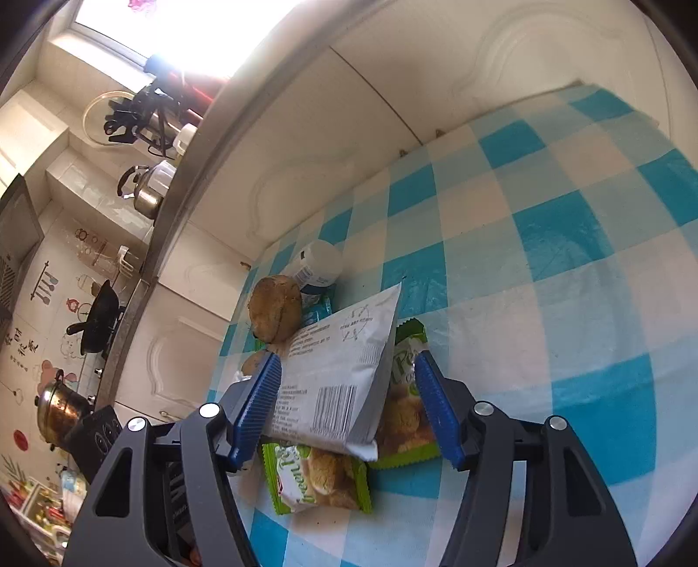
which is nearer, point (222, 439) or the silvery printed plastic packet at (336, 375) point (222, 439)
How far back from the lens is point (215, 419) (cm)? 7.1
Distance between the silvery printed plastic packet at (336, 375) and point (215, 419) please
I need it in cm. 7.2
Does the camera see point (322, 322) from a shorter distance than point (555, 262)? Nope
